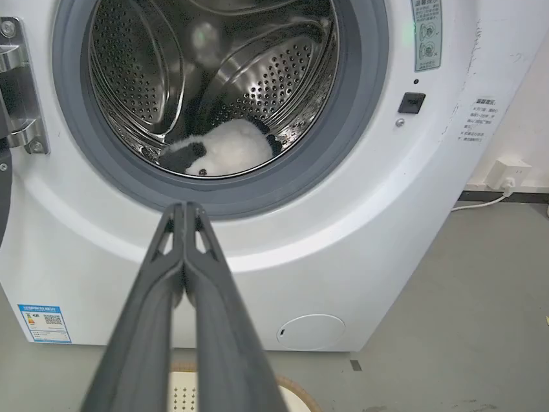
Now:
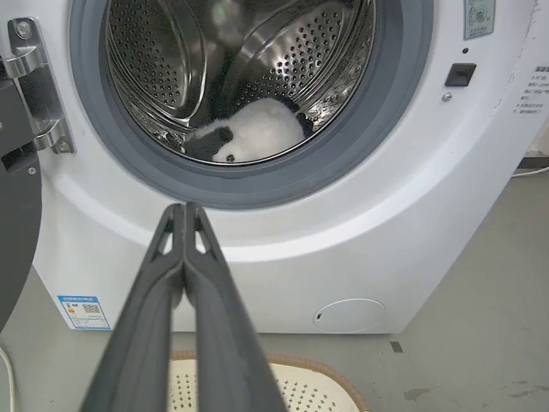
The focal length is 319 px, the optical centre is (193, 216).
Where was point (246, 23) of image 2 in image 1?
[223, 49]
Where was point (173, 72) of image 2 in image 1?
[152, 89]
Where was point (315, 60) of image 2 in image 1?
[285, 88]
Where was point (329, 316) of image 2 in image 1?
[292, 332]
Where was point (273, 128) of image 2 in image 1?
[244, 146]
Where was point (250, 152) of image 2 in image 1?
[222, 167]
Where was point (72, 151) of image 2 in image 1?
[46, 152]
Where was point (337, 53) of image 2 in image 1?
[306, 83]
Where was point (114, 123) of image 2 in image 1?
[90, 127]
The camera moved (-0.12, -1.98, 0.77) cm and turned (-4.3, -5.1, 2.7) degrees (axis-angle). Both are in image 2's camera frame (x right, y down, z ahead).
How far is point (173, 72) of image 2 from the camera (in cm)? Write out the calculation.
Same point in image 1: (152, 89)
Lens distortion: small
Corrected for the turn = (152, 89) rotated by (4.3, 5.1, -2.7) degrees = (173, 63)
Parallax in y = 63 − 72 = -9 px, too small to triangulate
Depth by eye ≈ 42.7 cm
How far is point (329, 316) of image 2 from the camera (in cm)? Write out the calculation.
Same point in image 1: (292, 332)
Lens distortion: small
Corrected for the turn = (292, 332) rotated by (4.3, 5.1, -2.7) degrees = (326, 303)
Parallax in y = 303 − 316 = -13 px
Pixels from centre = 303 − 216 = 87 px
Depth = (focal length × move down − pixels from centre × move ahead) ÷ parallax = (319 × (-1.98) − 87 × 0.77) ÷ (-13) = (-631.62 − 66.99) ÷ (-13) = -698.61 ÷ (-13) = 53.7 cm
